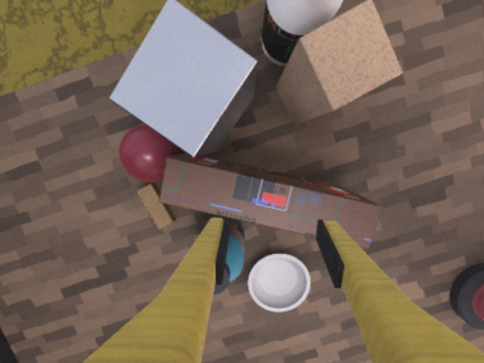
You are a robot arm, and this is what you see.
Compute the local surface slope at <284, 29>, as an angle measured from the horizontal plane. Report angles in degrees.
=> 90
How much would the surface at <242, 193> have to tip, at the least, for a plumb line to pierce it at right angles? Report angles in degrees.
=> 0
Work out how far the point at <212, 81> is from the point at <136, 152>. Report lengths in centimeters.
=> 14.8
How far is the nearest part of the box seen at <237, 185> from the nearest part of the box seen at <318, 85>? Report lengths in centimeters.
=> 6.2
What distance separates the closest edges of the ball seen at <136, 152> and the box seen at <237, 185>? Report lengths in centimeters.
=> 0.8
